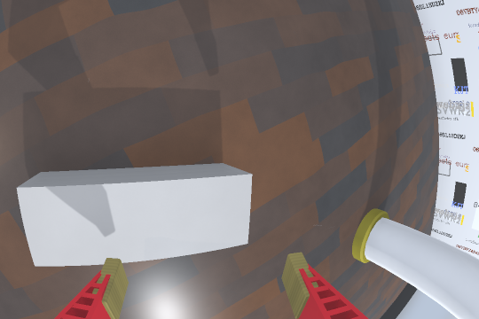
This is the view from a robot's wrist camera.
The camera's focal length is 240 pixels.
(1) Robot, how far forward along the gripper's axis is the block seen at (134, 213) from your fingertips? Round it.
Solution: 3 cm
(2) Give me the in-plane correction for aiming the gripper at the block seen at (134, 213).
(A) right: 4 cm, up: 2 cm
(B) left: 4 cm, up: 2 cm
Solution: (B)
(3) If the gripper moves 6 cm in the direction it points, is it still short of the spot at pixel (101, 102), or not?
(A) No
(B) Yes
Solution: (B)
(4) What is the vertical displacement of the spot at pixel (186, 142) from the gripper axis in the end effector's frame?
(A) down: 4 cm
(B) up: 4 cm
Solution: (B)
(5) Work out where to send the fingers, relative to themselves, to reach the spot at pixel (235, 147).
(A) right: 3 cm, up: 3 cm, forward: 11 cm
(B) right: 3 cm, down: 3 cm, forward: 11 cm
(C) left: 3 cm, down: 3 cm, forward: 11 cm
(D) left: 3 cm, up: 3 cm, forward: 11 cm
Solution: (A)
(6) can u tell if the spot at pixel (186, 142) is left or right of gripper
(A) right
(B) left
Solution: (B)
